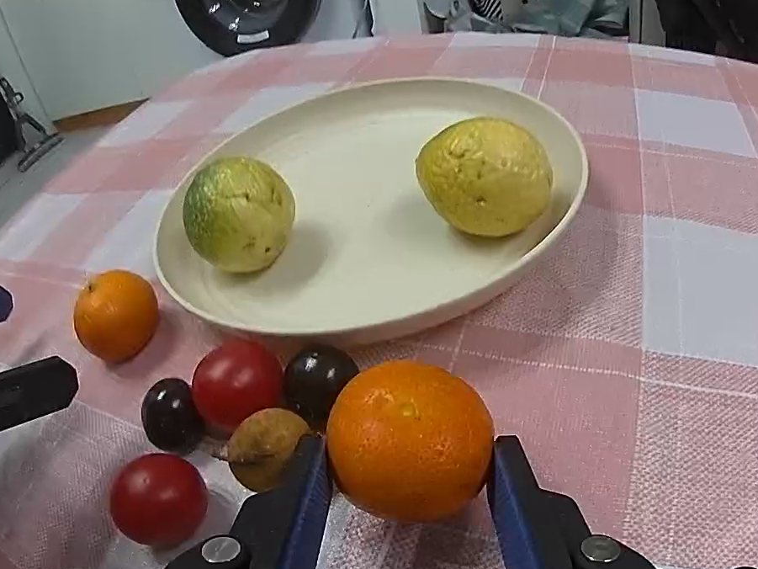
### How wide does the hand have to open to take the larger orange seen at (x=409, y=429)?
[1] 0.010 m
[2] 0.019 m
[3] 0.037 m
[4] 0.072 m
[3] 0.037 m

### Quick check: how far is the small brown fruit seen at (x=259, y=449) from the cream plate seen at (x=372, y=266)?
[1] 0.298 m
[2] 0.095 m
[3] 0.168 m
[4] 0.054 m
[2] 0.095 m

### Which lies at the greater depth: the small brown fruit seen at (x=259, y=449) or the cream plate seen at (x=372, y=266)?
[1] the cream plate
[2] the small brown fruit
[1] the cream plate

